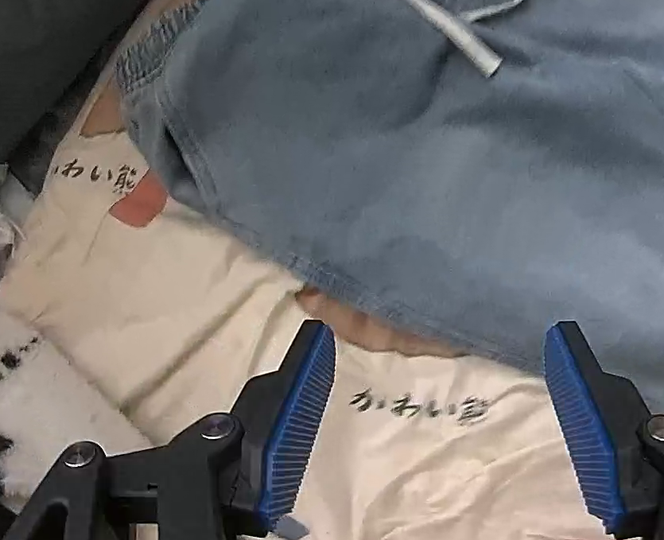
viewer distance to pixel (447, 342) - 33.1 centimeters.
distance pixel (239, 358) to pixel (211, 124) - 17.0 centimeters.
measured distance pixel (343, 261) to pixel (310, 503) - 19.2 centimeters.
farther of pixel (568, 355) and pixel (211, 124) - Pixel (211, 124).
